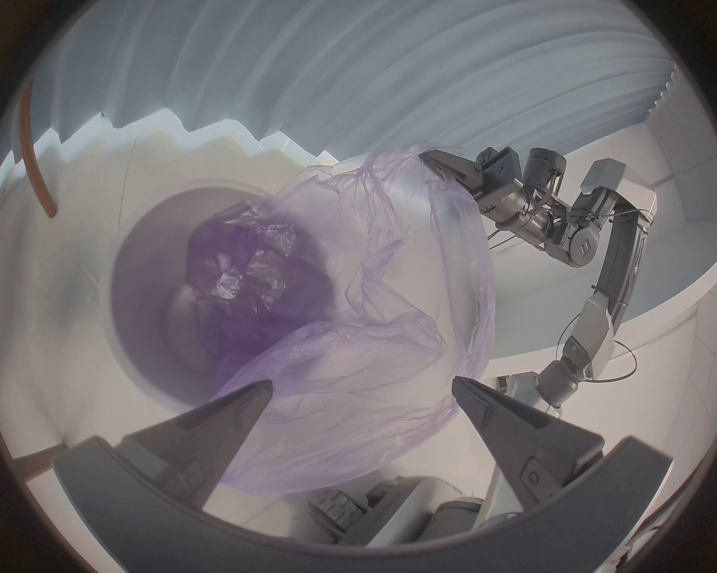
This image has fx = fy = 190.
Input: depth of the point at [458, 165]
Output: 172 mm
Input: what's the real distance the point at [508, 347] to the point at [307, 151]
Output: 1426 mm
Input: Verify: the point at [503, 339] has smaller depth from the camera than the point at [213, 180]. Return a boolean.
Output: false
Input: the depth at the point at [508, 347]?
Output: 950 mm
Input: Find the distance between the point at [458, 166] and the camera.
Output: 172 mm
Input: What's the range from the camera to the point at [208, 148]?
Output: 367 mm
